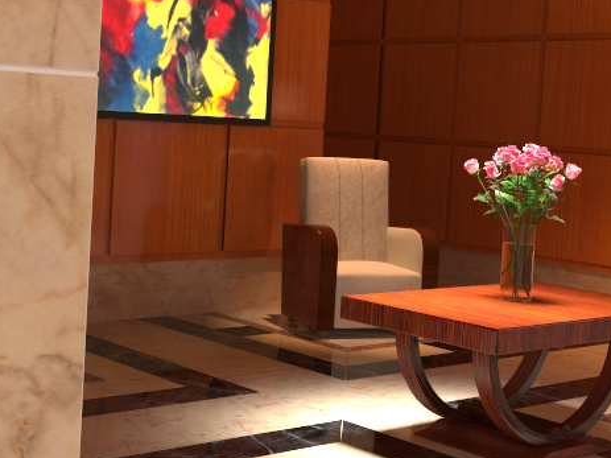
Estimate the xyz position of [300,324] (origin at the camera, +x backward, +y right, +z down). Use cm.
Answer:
(-680, -3, 55)

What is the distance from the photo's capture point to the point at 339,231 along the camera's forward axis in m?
6.82

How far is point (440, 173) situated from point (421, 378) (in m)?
5.05

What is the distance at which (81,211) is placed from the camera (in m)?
0.82

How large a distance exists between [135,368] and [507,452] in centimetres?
183

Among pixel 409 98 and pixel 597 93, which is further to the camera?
pixel 409 98

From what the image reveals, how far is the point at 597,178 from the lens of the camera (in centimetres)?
822

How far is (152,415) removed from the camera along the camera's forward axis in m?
4.56

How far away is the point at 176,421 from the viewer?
4.49 meters

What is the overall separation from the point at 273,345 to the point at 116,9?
1976mm

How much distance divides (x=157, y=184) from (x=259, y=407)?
2.15 metres

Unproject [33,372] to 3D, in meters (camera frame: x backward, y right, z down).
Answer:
(-0.81, -0.19, 0.10)

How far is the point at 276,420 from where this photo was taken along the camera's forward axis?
4.61 m

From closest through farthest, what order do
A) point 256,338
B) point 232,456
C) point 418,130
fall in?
point 232,456, point 256,338, point 418,130

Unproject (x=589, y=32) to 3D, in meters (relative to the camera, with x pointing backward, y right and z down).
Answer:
(-8.23, 1.98, -1.38)

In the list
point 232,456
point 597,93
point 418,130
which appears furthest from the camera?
point 418,130

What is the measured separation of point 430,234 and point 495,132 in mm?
2430

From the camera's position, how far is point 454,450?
4.35 metres

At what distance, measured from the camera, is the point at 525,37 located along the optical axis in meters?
8.65

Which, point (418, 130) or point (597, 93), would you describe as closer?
point (597, 93)

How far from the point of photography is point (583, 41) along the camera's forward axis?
27.1 ft

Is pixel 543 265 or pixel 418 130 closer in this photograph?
pixel 543 265

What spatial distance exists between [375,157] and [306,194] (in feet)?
10.3
